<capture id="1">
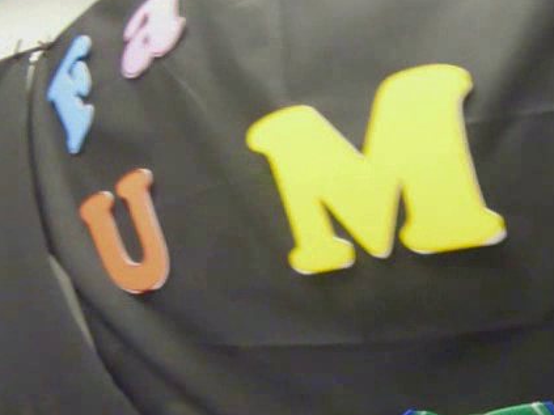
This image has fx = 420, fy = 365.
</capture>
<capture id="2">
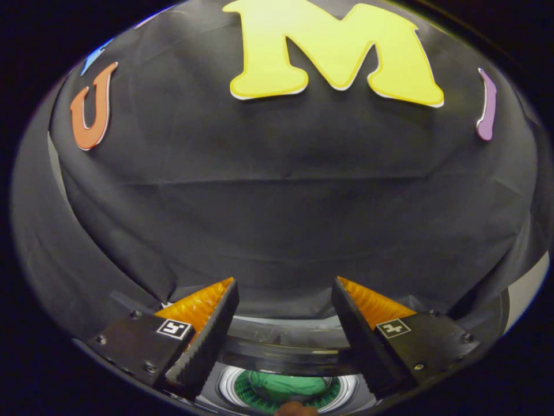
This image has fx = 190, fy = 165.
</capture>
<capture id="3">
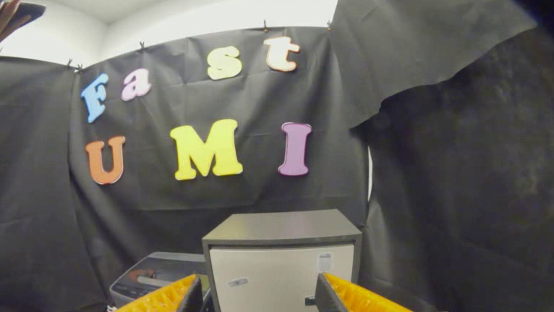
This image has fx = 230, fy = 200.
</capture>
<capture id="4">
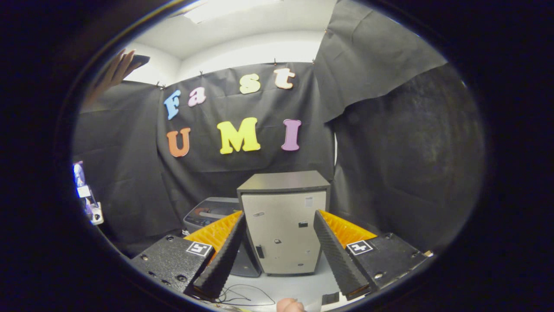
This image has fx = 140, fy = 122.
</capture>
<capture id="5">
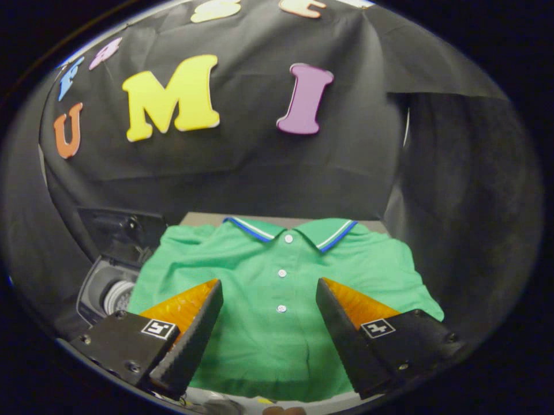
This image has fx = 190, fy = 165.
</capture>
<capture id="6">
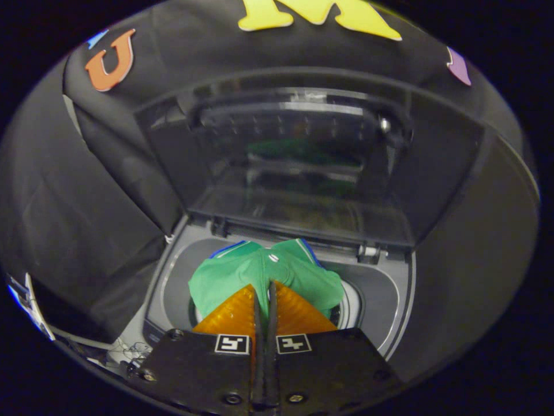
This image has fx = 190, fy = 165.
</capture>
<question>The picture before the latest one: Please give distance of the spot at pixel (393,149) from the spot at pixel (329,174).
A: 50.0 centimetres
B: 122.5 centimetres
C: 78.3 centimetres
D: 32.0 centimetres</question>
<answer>D</answer>
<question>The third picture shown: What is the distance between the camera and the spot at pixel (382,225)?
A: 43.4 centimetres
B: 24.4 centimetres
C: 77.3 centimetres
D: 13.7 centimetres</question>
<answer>C</answer>
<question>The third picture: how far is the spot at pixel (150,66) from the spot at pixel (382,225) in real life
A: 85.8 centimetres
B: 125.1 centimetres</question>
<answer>B</answer>
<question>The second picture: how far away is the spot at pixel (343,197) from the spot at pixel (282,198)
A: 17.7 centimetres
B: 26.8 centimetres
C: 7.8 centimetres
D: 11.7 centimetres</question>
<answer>D</answer>
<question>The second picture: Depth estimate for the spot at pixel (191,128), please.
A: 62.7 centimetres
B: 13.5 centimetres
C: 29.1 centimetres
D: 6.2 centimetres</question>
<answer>C</answer>
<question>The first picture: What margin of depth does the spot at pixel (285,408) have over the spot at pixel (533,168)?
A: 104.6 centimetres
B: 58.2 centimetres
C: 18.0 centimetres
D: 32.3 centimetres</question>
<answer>D</answer>
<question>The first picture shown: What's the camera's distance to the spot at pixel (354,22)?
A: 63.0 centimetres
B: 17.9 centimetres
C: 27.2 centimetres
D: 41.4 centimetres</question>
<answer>A</answer>
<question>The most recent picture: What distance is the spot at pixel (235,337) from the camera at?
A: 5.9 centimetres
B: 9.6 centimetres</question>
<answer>A</answer>
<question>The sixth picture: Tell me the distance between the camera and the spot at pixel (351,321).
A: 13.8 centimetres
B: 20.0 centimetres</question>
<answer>B</answer>
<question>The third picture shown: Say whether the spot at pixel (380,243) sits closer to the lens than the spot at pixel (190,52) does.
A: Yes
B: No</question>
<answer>A</answer>
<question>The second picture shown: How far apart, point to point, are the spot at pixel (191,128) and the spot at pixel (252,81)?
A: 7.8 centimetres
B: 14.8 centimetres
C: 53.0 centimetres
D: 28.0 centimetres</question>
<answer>B</answer>
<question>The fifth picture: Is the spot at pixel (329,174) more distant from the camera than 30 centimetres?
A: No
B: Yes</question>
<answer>B</answer>
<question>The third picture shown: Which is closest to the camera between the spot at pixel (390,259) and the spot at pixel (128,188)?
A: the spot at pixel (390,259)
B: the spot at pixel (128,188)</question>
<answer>A</answer>
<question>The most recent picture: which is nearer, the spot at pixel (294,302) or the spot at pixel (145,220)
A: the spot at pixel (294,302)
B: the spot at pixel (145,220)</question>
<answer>A</answer>
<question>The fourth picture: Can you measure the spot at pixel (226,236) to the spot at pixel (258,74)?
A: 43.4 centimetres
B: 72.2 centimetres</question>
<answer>B</answer>
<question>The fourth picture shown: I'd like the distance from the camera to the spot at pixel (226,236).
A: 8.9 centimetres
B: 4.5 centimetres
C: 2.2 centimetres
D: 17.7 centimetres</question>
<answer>A</answer>
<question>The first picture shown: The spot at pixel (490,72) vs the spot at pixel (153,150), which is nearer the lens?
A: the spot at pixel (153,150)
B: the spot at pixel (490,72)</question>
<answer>B</answer>
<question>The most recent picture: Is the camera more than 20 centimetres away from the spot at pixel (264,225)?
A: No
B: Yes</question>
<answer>B</answer>
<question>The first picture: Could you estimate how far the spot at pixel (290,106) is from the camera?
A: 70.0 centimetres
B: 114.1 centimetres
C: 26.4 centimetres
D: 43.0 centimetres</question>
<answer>A</answer>
